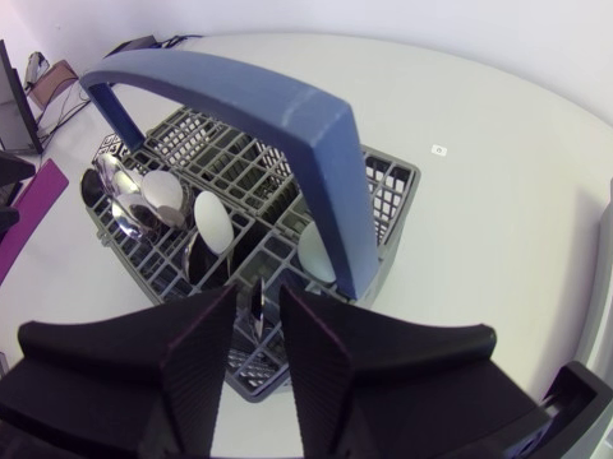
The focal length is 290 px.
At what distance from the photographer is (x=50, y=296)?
30.1cm

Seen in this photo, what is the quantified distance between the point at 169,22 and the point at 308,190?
96.1cm

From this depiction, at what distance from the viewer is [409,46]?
0.436 m

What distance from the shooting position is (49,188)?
0.448 metres

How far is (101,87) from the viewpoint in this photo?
0.494 ft

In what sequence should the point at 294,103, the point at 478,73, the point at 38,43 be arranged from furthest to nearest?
the point at 38,43 → the point at 478,73 → the point at 294,103

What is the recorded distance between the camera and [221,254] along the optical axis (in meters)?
0.138

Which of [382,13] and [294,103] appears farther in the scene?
[382,13]

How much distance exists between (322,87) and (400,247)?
0.279 m

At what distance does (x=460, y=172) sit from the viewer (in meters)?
0.287

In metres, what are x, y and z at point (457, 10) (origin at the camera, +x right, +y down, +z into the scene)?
(0.278, -0.358, 0.338)

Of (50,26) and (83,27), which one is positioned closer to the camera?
(83,27)

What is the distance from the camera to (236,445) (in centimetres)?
19.2

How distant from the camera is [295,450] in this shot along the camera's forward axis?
185 mm

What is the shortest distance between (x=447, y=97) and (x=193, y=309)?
0.420 metres

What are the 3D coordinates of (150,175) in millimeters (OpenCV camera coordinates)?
(-86, -30, 142)

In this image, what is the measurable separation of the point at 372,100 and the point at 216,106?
1.172 feet

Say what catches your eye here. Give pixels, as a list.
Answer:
- thin upright utensil (256, 306)
